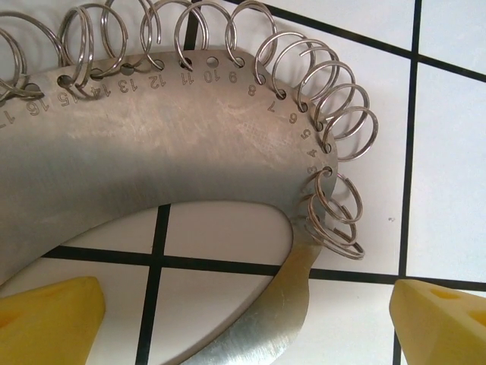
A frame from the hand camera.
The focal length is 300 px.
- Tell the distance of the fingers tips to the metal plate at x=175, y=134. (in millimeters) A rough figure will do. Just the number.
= 58
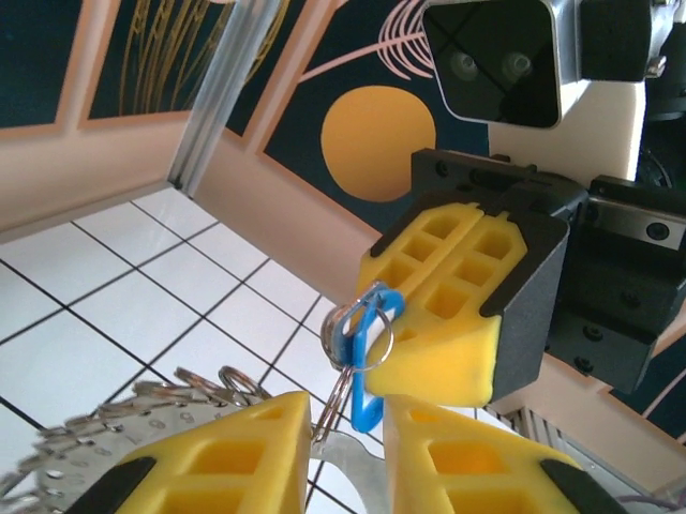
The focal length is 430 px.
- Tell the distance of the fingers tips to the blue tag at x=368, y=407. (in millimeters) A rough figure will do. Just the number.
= 31
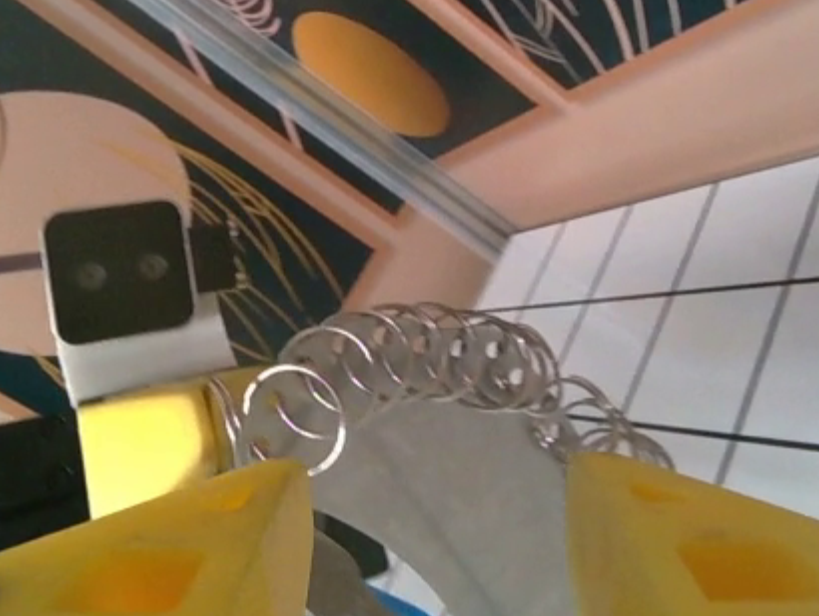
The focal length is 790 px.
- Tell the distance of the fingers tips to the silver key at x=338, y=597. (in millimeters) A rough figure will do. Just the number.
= 87
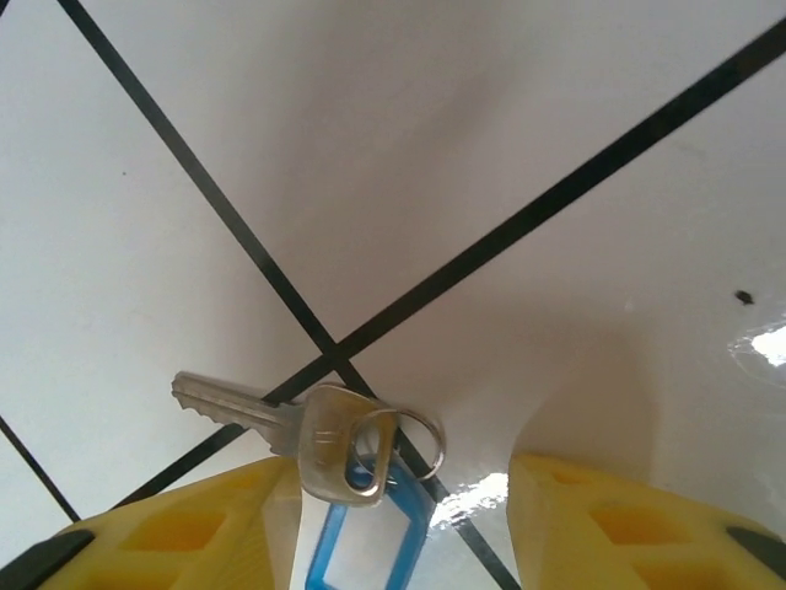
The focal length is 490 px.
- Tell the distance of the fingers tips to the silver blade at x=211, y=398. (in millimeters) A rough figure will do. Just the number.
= 46
